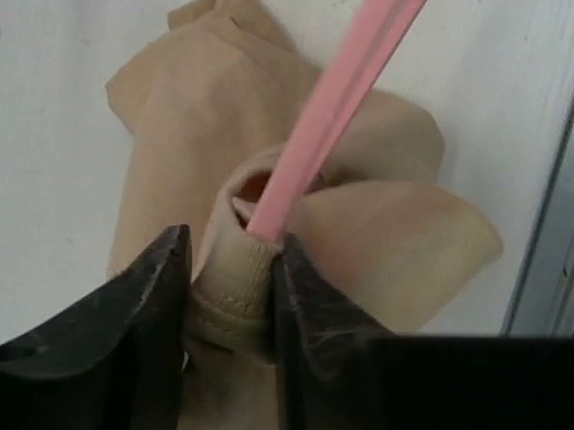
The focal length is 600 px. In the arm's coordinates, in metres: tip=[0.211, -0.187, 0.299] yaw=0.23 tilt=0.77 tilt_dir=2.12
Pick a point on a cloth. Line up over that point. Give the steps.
Cloth: pixel (209, 99)
Where the gripper would land: (232, 245)
Offset right in the image ≈ -0.073 m
Offset up in the image ≈ 0.029 m
Image right, in the arm's axes = (cos(yaw), sin(yaw)) = (cos(0.23), sin(0.23)) = (0.974, 0.228)
Image up, in the arm's axes = (-sin(yaw), cos(yaw)) = (-0.228, 0.974)
Move = offset right × image right + offset up × image up = -0.073 × (0.974, 0.228) + 0.029 × (-0.228, 0.974) = (-0.078, 0.012) m
Target = tip + move = (0.211, -0.187) + (-0.078, 0.012) = (0.133, -0.175) m
Distance to move = √((-0.078)² + 0.012²) = 0.079 m
Lined up before moving (within 0.02 m)? 0.079 ≥ 0.02, so no
